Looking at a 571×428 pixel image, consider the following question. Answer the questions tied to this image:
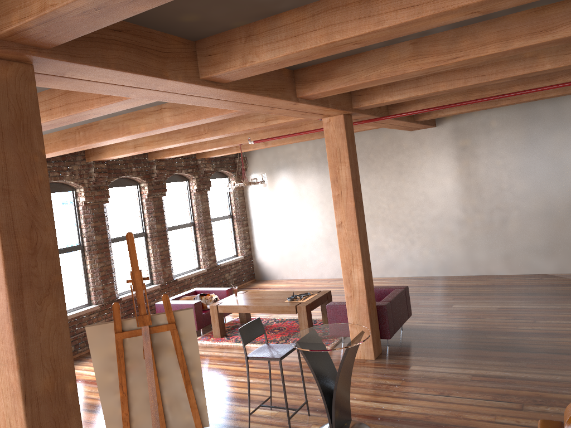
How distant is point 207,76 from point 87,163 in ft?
18.8

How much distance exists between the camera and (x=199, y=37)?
3.39m

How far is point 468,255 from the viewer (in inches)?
393

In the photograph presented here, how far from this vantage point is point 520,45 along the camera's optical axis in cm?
379

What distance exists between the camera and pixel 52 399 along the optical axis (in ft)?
7.89

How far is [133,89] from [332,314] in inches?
176

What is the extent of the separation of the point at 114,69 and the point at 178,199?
26.3 feet

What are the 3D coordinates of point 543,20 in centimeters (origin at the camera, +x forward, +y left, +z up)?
(370, -193, 128)

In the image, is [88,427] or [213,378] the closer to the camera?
[88,427]

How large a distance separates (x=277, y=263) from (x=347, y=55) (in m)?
8.35

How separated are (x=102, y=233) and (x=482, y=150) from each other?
24.0 feet

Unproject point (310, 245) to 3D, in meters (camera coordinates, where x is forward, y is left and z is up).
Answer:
(11.71, -0.60, -1.29)

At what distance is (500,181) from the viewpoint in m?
9.60

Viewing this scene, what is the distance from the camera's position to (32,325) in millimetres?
2358

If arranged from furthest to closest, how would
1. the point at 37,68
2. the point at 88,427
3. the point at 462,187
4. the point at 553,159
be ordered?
1. the point at 462,187
2. the point at 553,159
3. the point at 88,427
4. the point at 37,68

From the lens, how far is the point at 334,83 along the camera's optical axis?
455 centimetres

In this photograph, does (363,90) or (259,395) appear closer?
(259,395)

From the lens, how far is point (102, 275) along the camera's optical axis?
27.9 ft

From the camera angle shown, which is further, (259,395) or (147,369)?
(259,395)

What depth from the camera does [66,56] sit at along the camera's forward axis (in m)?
2.53

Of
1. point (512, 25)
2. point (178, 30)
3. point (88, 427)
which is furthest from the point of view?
point (88, 427)

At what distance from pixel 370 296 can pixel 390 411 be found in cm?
166

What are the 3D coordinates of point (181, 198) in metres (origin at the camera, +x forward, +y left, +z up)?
(10.76, 2.27, -0.15)
